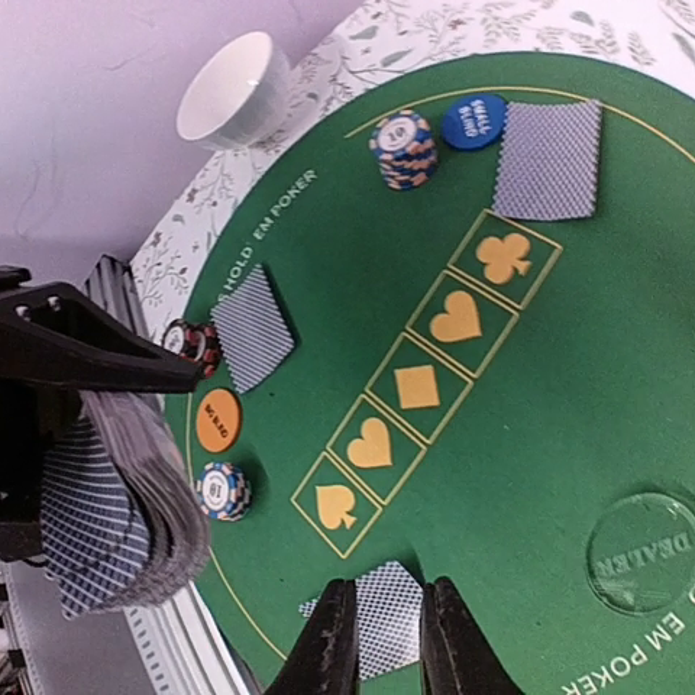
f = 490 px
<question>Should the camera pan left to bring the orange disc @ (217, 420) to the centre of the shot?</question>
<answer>yes</answer>
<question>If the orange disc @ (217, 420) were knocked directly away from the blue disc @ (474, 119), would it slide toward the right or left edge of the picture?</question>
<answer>left</answer>
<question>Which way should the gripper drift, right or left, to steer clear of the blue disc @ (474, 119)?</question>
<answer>left</answer>
